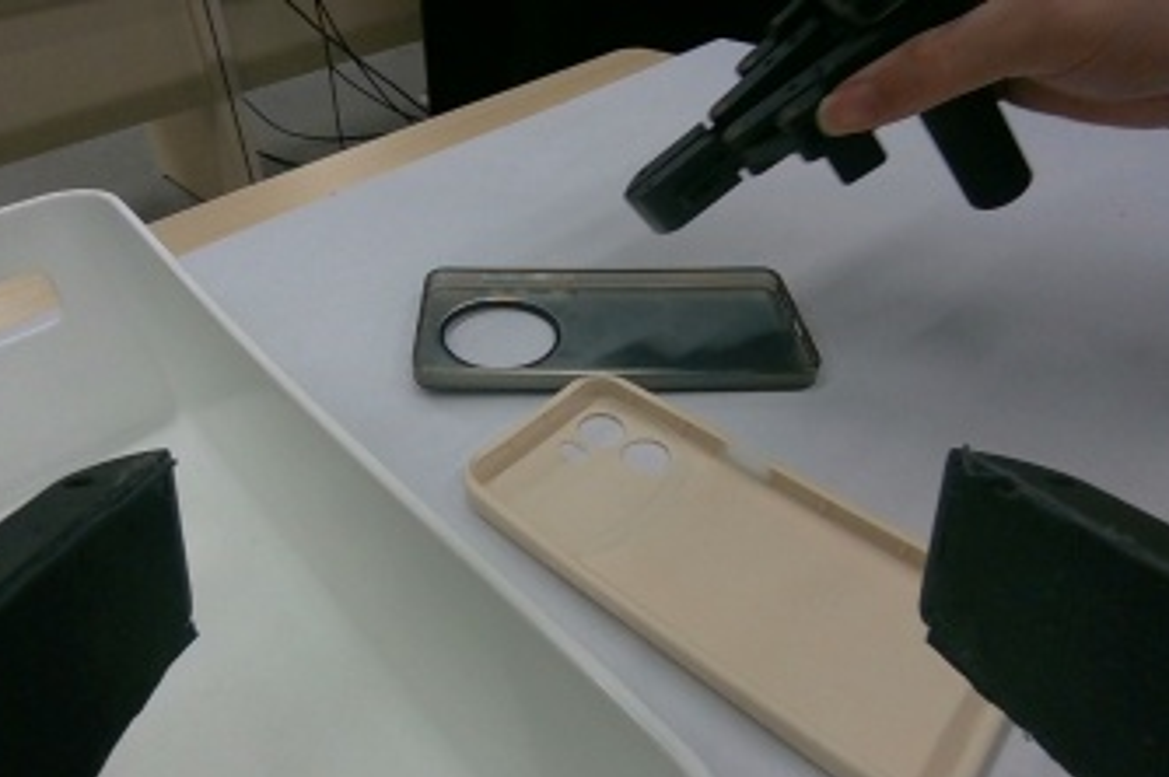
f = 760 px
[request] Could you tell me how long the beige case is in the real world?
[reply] I'd say 17.0 centimeters.
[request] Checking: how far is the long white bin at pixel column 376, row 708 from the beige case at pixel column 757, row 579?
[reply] Looks like 12.3 centimeters.
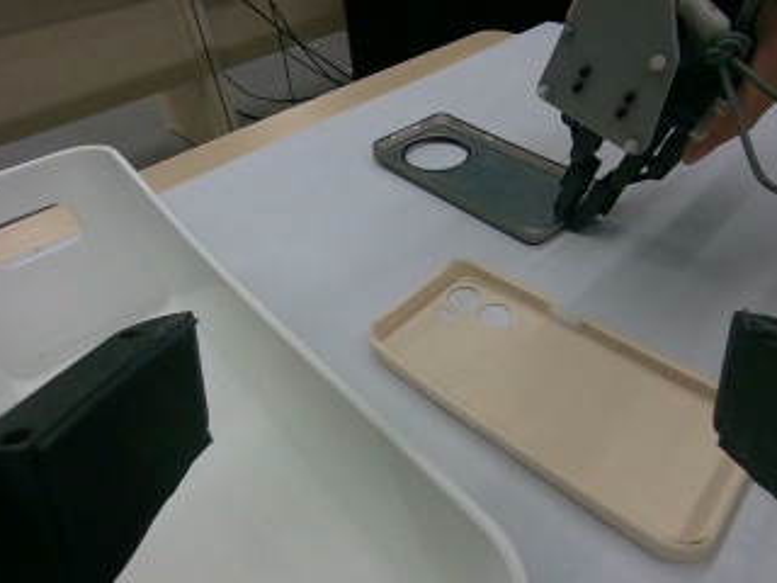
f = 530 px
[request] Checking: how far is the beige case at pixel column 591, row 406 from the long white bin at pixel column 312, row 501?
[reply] Looks like 12.6 centimeters.
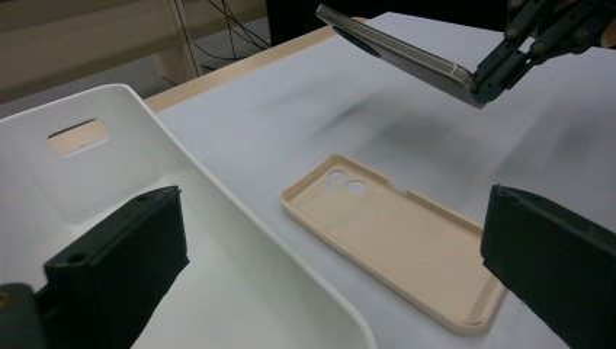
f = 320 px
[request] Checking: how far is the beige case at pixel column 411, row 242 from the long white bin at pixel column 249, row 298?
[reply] Looks like 12.3 centimeters.
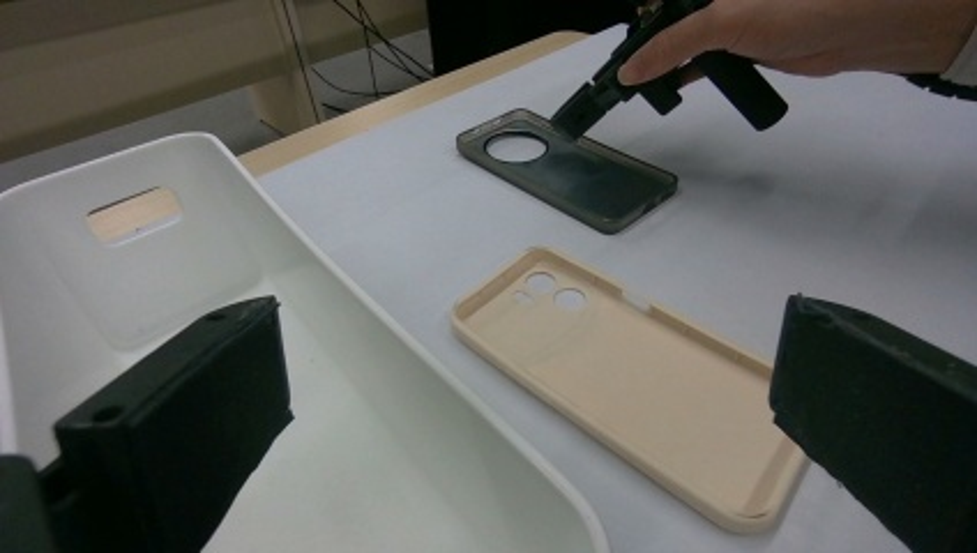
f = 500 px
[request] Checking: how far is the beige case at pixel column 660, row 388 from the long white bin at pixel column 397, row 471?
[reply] Looks like 12.5 centimeters.
